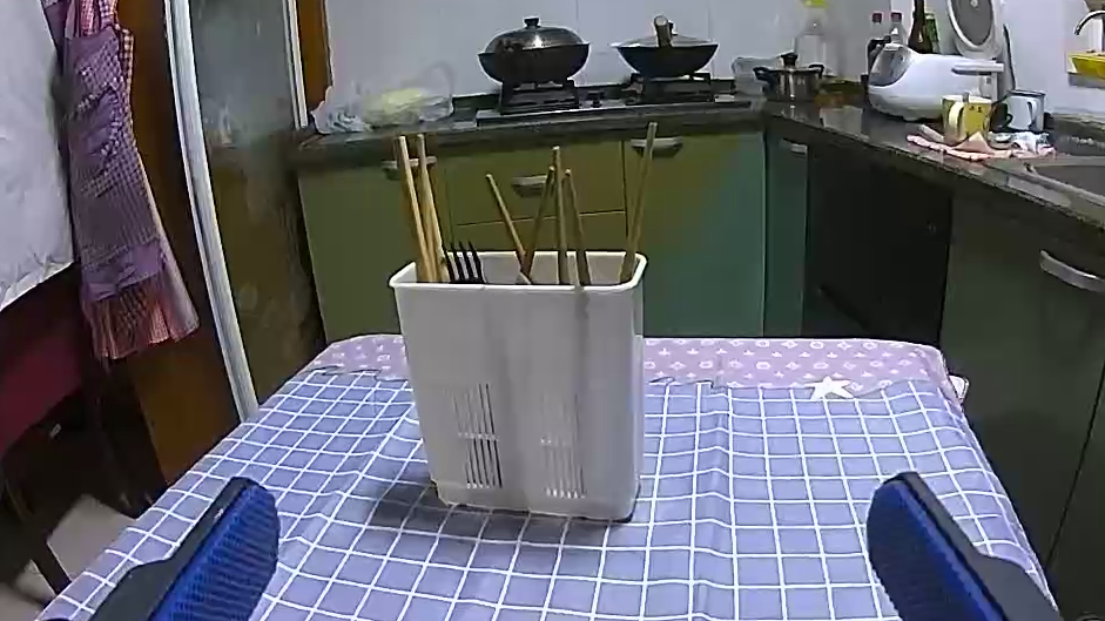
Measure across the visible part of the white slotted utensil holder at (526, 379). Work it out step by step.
True size ≈ 14.3 cm
Edges: (410, 385), (644, 388)
Size in pixels = √((644 - 410)² + (388 - 385)²) = 234 px
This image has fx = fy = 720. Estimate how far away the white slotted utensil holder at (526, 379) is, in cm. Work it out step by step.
Depth = focal length × true size / size in pixels = 720 × 14.3 / 234 = 44.0 cm
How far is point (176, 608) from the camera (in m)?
0.080
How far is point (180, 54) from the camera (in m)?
1.166
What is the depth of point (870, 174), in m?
1.332
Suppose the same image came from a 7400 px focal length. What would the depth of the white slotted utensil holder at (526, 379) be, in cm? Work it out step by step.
Depth = focal length × true size / size in pixels = 7400 × 14.3 / 234 = 452.2 cm
